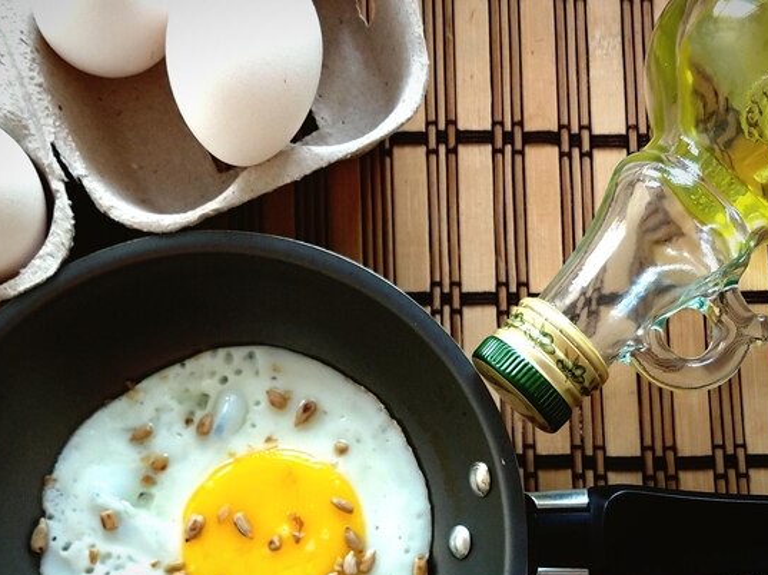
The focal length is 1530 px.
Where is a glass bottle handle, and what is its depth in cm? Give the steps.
Pixel: (718, 351)
Opposite edges: (644, 375), (765, 315)
Apparent size = sqrt((765 - 644)^2 + (375 - 315)^2) = 135 px
True size: about 3.8 cm
Depth = focal length * true size / apparent size = 1530 * 3.8 / 135 = 43.1 cm
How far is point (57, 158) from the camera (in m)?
0.449
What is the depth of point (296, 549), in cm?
44.7
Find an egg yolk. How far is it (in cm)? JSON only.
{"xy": [272, 538], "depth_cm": 44.6}
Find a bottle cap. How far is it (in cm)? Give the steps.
Pixel: (541, 364)
Opposite edges: (502, 326), (579, 402)
Apparent size = sqrt((579 - 502)^2 + (402 - 326)^2) = 108 px
True size: about 2.9 cm
Depth = focal length * true size / apparent size = 1530 * 2.9 / 108 = 41.1 cm
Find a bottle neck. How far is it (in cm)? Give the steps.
Pixel: (650, 253)
Opposite edges: (575, 325), (712, 190)
Apparent size = sqrt((712 - 575)^2 + (325 - 190)^2) = 192 px
True size: about 5.3 cm
Depth = focal length * true size / apparent size = 1530 * 5.3 / 192 = 42.2 cm
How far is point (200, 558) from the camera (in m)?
0.447
